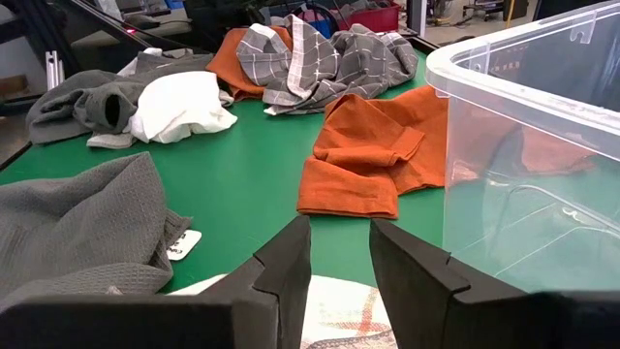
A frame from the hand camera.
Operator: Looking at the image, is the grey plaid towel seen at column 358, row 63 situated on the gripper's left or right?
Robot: right
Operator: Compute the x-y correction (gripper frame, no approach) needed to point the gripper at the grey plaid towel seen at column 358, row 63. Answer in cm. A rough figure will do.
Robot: 6 cm right; 5 cm up
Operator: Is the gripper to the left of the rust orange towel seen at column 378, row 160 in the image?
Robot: yes
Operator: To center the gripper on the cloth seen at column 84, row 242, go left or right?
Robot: left
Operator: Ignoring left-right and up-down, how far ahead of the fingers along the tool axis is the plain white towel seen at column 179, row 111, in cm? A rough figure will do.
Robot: 34 cm
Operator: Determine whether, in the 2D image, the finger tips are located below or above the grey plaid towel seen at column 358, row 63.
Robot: below
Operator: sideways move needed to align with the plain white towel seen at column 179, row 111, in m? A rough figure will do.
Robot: 0.20 m left
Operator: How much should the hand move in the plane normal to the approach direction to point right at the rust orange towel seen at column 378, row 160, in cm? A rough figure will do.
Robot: 6 cm right; 5 cm down
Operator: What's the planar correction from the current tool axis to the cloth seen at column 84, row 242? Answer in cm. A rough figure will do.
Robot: 19 cm left; 8 cm down
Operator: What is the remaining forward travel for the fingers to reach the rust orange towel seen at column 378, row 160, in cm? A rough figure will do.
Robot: 22 cm
